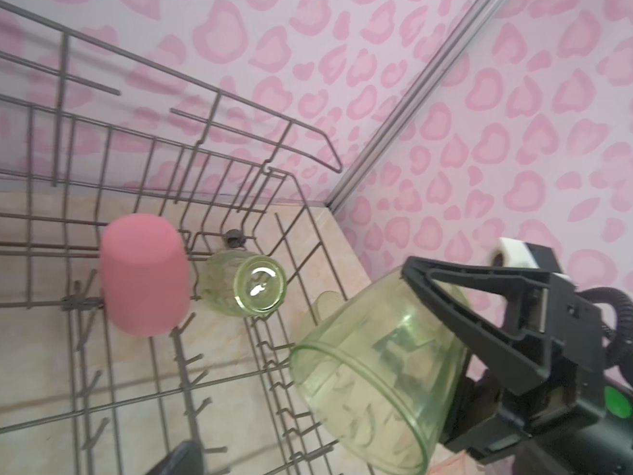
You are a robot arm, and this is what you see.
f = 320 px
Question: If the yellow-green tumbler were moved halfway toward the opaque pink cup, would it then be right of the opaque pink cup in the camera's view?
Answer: yes

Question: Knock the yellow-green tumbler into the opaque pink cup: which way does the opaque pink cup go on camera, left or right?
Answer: left

